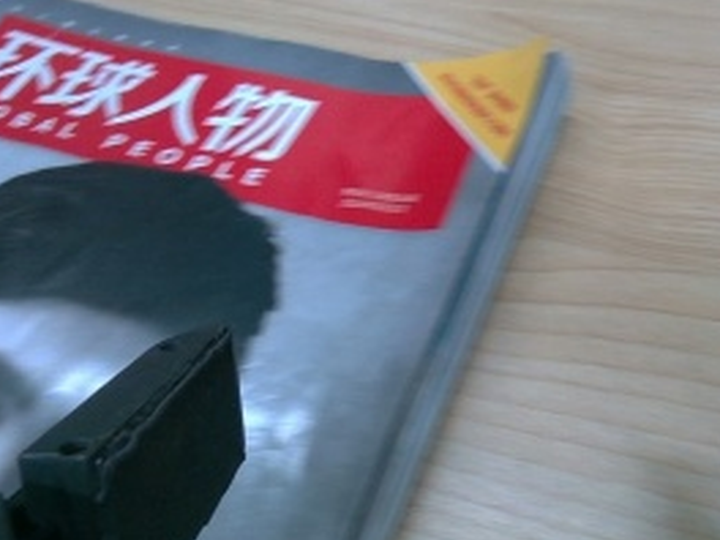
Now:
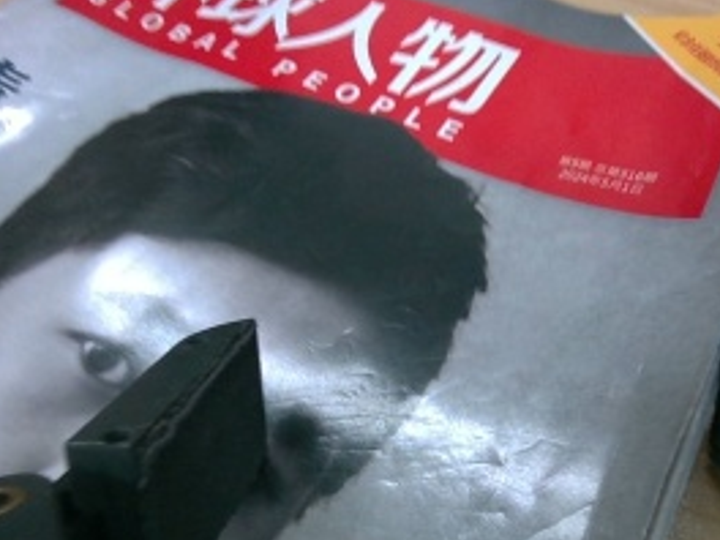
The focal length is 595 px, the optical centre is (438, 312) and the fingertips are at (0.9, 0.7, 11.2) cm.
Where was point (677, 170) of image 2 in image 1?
[432, 190]
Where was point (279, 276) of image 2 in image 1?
[104, 319]
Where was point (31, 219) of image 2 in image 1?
out of view
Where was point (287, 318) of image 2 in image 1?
[109, 354]
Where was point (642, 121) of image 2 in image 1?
[408, 152]
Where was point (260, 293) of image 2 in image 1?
[87, 335]
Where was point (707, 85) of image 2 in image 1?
[461, 117]
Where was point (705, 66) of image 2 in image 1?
[458, 102]
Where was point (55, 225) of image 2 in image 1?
out of view
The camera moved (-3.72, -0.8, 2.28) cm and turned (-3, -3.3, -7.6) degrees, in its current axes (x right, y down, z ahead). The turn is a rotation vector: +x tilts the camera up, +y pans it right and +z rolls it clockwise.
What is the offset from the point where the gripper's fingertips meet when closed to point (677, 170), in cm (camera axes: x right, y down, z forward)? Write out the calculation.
In image 1: (432, 190)
Lens distortion: small
Without the rotation = (432, 190) rotated by (3, 3.3, 7.6) degrees = (485, 160)
Parallax in x = 485 − 677 = -192 px
Pixels from centre = 485 − 438 = 47 px
Depth = (focal length × move right − pixels from centre × move ahead) ÷ parallax = (595 × (-3.72) − 47 × 2.28) ÷ (-192) = (-2213.4 − 107.16) ÷ (-192) = -2320.56 ÷ (-192) = 12.1 cm
Right of the camera = (x − centre x) × depth ÷ focal length = (677 − 438) × 12.1 ÷ 595 = 4.9 cm
Down from the camera = (y − centre y) × depth ÷ focal length = (170 − 312) × 12.1 ÷ 595 = -2.9 cm
Offset = (right, down, depth) − fingertips = (4.9, -2.9, 12.1) − (0.9, 0.7, 11.2) = (4.0, -3.6, 0.9) cm
Between the fingers? no
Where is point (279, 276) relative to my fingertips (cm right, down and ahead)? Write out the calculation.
In image 1: (104, 319)
Lens distortion: small
Without the rotation = (104, 319) rotated by (3, 3.3, 7.6) degrees = (151, 247)
Parallax in x = 151 − 279 = -128 px
Pixels from centre = 151 − 438 = -287 px
Depth = (focal length × move right − pixels from centre × move ahead) ÷ parallax = (595 × (-3.72) − (-287) × 2.28) ÷ (-128) = (-2213.4 − (-654.36)) ÷ (-128) = -1559.04 ÷ (-128) = 12.2 cm
Right of the camera = (x − centre x) × depth ÷ focal length = (279 − 438) × 12.2 ÷ 595 = -3.3 cm
Down from the camera = (y − centre y) × depth ÷ focal length = (276 − 312) × 12.2 ÷ 595 = -0.7 cm
Offset = (right, down, depth) − fingertips = (-3.3, -0.7, 12.2) − (0.9, 0.7, 11.2) = (-4.2, -1.4, 1.0) cm
Between the fingers? maybe
